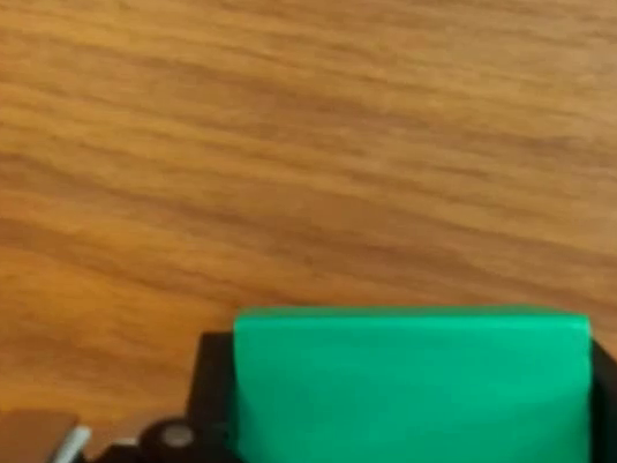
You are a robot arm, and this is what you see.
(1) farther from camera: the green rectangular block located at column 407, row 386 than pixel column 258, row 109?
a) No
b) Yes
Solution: a
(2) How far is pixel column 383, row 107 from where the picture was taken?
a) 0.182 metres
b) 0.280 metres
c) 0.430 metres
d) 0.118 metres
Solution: a
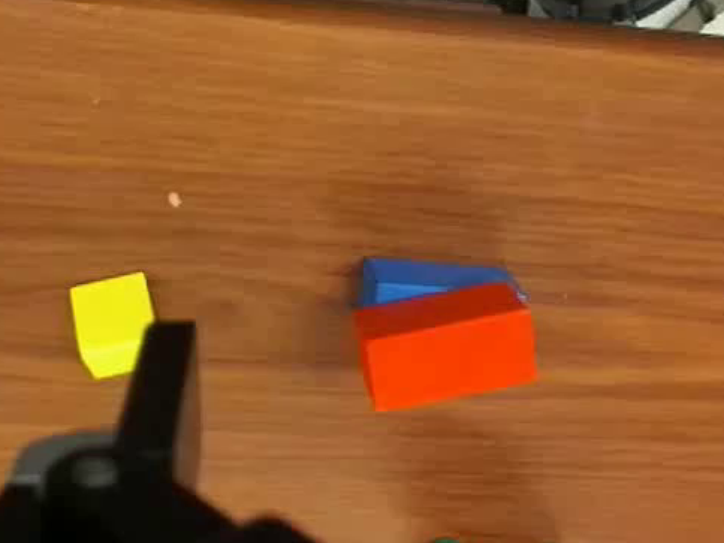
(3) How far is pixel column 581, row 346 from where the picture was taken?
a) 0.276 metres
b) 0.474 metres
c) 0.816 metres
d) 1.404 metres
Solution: b
